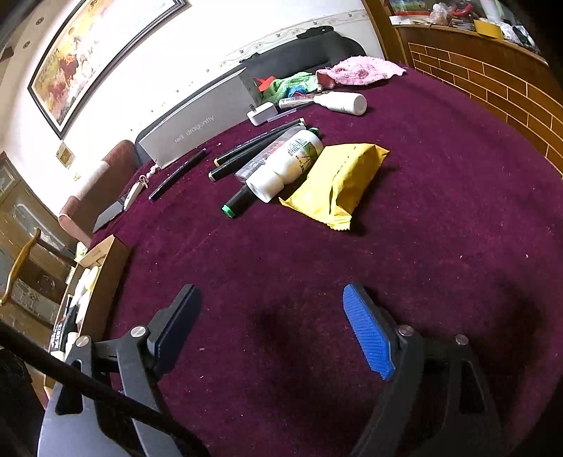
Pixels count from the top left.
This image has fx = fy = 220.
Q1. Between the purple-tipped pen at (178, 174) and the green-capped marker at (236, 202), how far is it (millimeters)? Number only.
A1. 223

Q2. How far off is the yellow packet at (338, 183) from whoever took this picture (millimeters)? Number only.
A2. 135

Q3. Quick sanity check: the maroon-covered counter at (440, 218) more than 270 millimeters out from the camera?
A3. no

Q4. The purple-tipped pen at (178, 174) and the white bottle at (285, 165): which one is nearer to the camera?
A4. white bottle

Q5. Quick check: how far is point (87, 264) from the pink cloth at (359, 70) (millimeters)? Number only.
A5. 624

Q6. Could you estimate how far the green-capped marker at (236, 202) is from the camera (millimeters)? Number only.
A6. 207

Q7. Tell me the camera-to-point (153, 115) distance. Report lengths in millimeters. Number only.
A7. 1415

